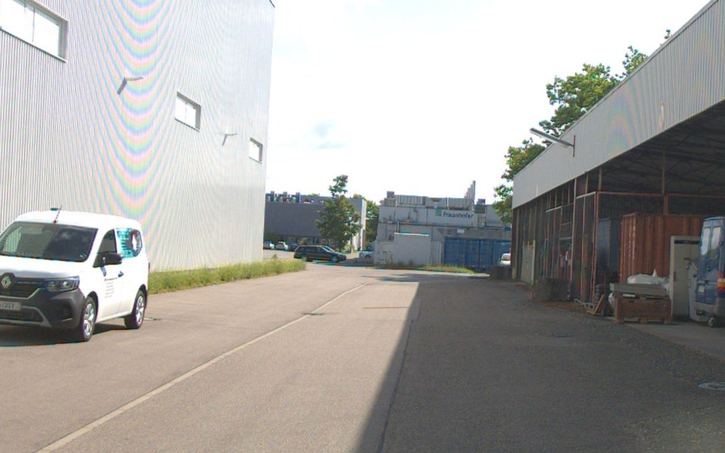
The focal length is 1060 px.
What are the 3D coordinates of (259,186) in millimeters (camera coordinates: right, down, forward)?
(-5718, -2083, 59351)

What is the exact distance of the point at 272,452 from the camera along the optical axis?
26.5ft

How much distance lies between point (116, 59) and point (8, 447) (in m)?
25.4

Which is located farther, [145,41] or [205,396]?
[145,41]

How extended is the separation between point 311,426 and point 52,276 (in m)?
6.99

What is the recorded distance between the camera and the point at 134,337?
16.9m

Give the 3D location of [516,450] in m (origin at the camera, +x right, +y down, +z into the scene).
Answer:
(1.20, 1.66, 8.19)

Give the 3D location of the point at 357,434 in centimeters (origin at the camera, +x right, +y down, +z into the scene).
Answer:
(-4, 166, 888)

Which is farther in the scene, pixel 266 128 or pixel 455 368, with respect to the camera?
pixel 266 128

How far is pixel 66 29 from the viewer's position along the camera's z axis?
28.2m

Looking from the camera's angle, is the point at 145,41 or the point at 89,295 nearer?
the point at 89,295

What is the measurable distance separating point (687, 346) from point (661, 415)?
829cm

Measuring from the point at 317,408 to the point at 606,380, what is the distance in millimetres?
4331

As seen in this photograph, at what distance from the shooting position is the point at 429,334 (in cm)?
1909

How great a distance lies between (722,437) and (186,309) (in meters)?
16.8

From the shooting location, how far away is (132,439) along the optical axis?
8.67 m

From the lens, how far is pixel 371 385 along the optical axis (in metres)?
12.0

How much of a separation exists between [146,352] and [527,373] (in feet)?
17.3

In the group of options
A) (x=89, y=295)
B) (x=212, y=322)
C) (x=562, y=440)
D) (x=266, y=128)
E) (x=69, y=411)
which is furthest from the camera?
(x=266, y=128)

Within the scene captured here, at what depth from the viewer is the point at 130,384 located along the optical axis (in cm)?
1193

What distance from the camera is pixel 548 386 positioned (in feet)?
39.8

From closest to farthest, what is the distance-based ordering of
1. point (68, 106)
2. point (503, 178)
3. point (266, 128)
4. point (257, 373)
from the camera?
point (257, 373) < point (68, 106) < point (266, 128) < point (503, 178)

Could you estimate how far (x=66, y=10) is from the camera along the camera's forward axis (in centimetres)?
2796
